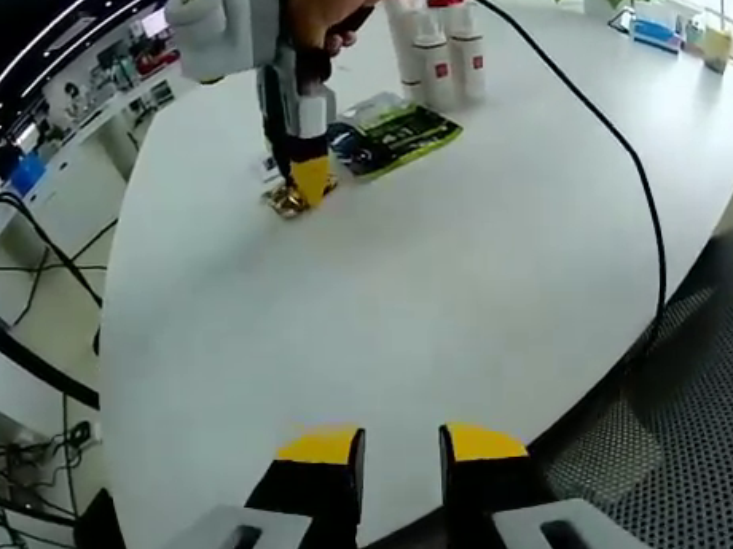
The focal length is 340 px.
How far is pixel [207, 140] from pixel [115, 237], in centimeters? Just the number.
20
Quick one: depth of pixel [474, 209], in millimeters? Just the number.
225
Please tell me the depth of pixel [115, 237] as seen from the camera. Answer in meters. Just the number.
0.34
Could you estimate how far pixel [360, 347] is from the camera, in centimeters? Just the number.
18
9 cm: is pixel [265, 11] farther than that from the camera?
yep
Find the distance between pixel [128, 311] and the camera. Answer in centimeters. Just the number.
25
